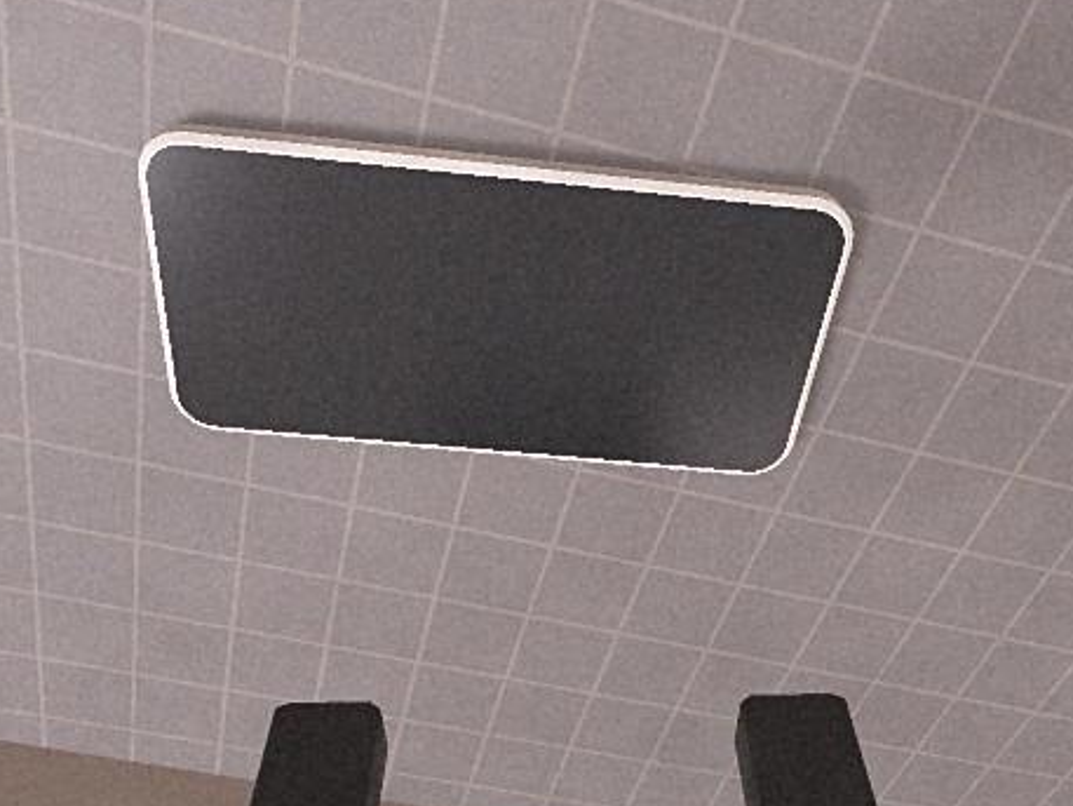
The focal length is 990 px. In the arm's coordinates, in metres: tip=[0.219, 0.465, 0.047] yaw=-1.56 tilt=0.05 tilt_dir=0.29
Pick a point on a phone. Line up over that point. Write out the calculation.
Phone: at (487, 299)
Spot straight below the gripper: (560, 309)
Gap right in the image ≈ -0.015 m
Gap up in the image ≈ 0.002 m
Image right, in the arm's axes = (cos(yaw), sin(yaw)) = (cos(-1.56), sin(-1.56)) = (0.011, -1.000)
Image up, in the arm's axes = (-sin(yaw), cos(yaw)) = (1.000, 0.011)
Move = gap right × image right + gap up × image up = -0.015 × (0.011, -1.000) + 0.002 × (1.000, 0.011) = (0.002, 0.015) m
New position = tip + move = (0.219, 0.465) + (0.002, 0.015) = (0.221, 0.480) m
Distance to move = √(0.002² + 0.015²) = 0.015 m
Lined up to begin with (within 0.02 m)? 0.015 < 0.02, so yes
